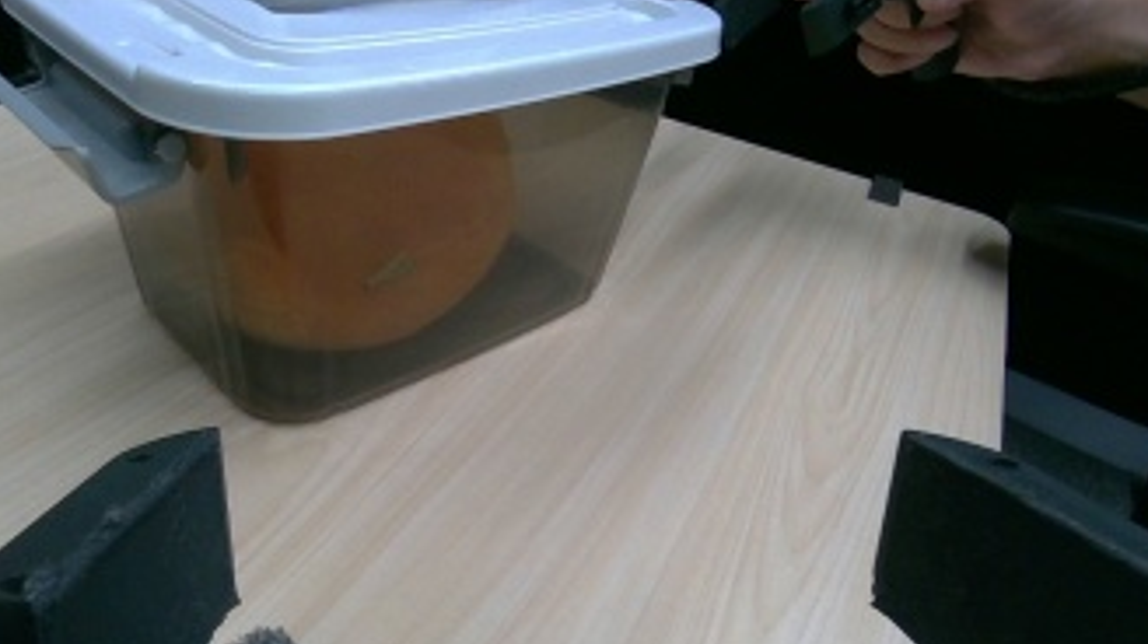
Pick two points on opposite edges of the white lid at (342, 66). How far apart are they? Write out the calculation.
Physical size ≈ 21.5 cm
Endpoints: (75, 66), (694, 66)
Size in the image = 694 - 75 = 619 px
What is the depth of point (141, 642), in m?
0.073
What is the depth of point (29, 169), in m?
0.423
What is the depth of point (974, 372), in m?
0.374
